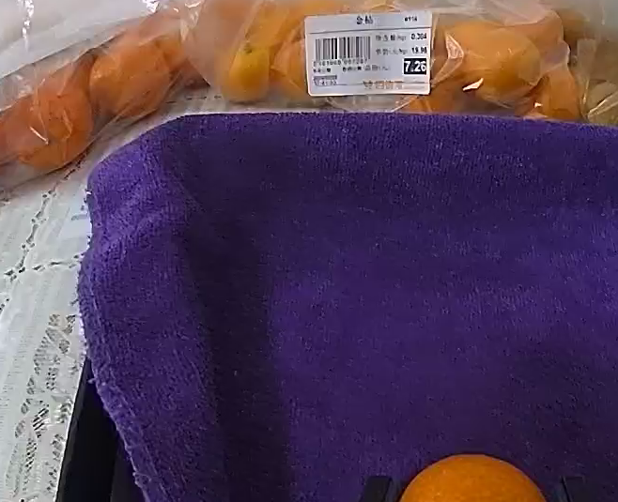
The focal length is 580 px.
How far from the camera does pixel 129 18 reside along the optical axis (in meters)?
0.13

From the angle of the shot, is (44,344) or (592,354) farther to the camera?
(44,344)

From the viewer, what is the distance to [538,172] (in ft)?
0.60

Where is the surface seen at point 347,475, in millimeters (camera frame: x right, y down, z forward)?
(8, 53, 131)

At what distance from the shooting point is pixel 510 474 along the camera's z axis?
0.10m

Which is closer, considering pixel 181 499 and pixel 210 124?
pixel 181 499

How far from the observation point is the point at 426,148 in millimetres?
182

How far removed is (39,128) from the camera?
0.734ft

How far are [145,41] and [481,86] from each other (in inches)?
6.04

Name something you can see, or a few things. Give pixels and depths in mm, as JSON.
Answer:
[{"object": "purple towel", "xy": [533, 306], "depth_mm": 165}]

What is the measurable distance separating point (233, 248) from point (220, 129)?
3.9 centimetres

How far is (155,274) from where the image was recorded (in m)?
0.14

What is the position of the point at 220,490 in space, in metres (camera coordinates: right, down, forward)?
(-0.020, 0.047, 0.111)

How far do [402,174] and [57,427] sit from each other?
130 millimetres

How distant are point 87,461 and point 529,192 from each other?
0.16 m

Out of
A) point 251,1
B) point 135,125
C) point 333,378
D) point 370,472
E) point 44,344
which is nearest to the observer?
point 370,472

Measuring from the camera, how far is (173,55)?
258 millimetres

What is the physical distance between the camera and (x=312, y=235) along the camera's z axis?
0.605ft
